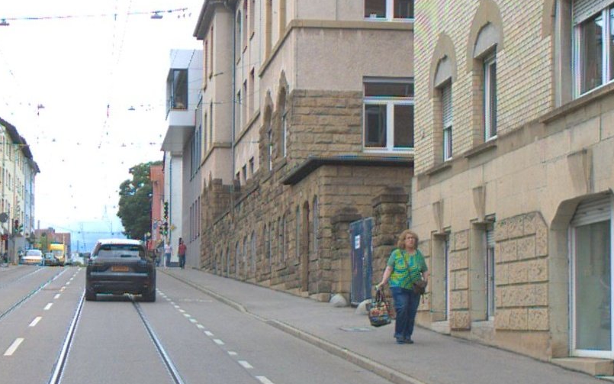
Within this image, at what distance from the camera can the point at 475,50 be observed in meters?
20.6

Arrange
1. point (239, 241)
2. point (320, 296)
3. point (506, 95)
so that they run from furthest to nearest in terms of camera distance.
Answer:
point (239, 241) > point (320, 296) > point (506, 95)

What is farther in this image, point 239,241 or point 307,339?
point 239,241

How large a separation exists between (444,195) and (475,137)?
1826 mm

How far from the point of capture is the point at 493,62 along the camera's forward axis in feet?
67.1

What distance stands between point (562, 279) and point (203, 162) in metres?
55.7

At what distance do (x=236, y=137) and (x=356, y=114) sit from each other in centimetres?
2598

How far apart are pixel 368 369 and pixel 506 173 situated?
3.96 metres

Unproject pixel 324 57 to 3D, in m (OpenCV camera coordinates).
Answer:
(0.52, -4.00, 39.23)

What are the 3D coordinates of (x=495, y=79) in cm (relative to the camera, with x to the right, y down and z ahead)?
(300, -172, 2057)

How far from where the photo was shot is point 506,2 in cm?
1907

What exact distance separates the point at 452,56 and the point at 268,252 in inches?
899

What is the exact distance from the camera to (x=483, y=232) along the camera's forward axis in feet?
66.7

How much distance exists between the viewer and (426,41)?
23528mm

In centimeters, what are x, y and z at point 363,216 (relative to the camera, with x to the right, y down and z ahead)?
(138, 59, 3105)

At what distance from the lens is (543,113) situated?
17.4 m

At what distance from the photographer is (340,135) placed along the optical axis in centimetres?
3904

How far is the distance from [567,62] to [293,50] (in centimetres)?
2290

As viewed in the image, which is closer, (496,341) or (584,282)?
(584,282)

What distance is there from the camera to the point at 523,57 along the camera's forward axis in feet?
59.6

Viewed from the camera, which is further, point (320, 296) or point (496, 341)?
point (320, 296)

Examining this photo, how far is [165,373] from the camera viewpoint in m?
15.1

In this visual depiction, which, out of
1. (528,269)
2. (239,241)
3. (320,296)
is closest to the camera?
(528,269)
